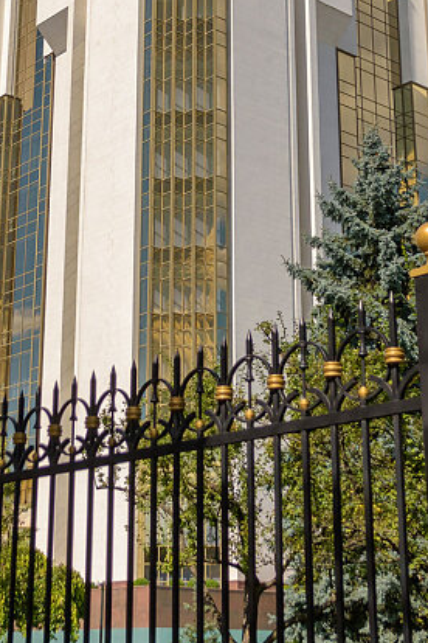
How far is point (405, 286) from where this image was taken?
23029mm

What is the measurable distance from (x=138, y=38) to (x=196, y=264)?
26.8 ft

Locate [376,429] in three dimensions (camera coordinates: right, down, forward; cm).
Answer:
(144, 95, 1021)

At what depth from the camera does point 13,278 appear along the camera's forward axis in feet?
137

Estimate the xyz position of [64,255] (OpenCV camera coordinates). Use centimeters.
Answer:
(-501, -223, 3743)

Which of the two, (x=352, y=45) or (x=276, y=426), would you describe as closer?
(x=276, y=426)

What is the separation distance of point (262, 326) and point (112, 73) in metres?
28.1

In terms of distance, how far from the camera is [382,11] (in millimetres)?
44136

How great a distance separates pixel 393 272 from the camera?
75.5ft

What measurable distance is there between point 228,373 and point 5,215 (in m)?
39.8

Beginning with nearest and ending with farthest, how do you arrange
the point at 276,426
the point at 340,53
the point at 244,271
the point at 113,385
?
the point at 276,426 → the point at 113,385 → the point at 244,271 → the point at 340,53

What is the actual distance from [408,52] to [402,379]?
42763 mm

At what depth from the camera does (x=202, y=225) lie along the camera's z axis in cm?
3522

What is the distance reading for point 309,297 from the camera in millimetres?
37490

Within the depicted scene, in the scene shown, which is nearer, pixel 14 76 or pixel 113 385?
pixel 113 385

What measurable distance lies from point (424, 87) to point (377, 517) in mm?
36130

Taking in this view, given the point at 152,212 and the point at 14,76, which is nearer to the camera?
the point at 152,212

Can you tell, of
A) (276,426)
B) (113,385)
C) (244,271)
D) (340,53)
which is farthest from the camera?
(340,53)

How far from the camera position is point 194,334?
1347 inches

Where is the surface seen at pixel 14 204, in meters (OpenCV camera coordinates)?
(-7.59, -4.47, 42.40)

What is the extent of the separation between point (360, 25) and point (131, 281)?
1526 cm

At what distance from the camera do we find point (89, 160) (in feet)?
124

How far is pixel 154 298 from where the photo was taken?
114ft
